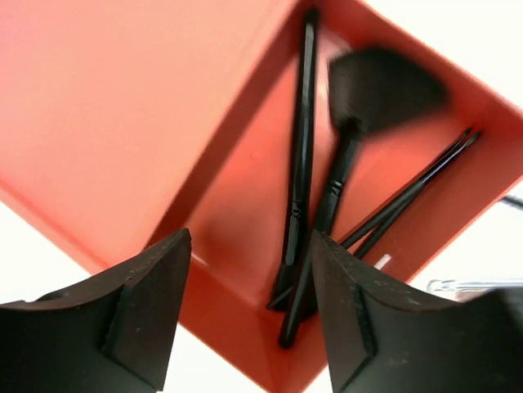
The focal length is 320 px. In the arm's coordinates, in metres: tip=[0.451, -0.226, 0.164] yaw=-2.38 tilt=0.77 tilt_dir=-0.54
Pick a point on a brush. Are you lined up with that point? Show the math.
Brush: pixel (380, 90)
Spot straight below the gripper: (279, 211)
Gap right in the picture ≈ 0.059 m
Gap up in the picture ≈ 0.072 m
Picture right, in the arm's axes = (cos(yaw), sin(yaw)) = (cos(-2.38), sin(-2.38)) = (-0.724, -0.690)
Picture up, in the arm's axes = (-sin(yaw), cos(yaw)) = (0.690, -0.724)
Move = gap right × picture right + gap up × picture up = 0.059 × (-0.724, -0.690) + 0.072 × (0.690, -0.724) = (0.007, -0.093) m
New position = tip + move = (0.451, -0.226) + (0.007, -0.093) = (0.458, -0.319) m
Length of the move = √(0.007² + (-0.093)²) = 0.093 m
Lined up (within 0.02 m)? 0.093 ≥ 0.02, so no
